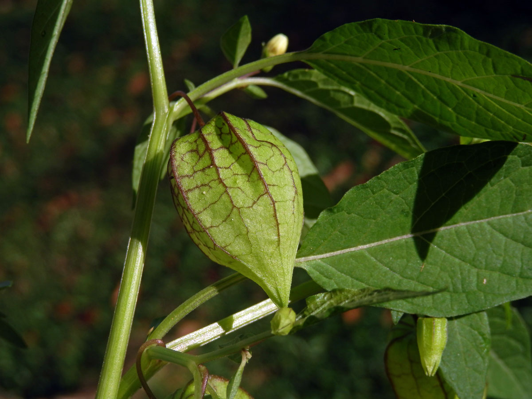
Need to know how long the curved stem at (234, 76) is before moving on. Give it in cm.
2.7 centimetres
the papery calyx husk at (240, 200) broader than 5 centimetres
no
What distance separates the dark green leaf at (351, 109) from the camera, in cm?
16.1 centimetres
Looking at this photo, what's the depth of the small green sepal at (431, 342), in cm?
12.6 centimetres
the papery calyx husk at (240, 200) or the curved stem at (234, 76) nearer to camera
the papery calyx husk
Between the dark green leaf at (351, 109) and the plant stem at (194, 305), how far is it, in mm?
59 millimetres
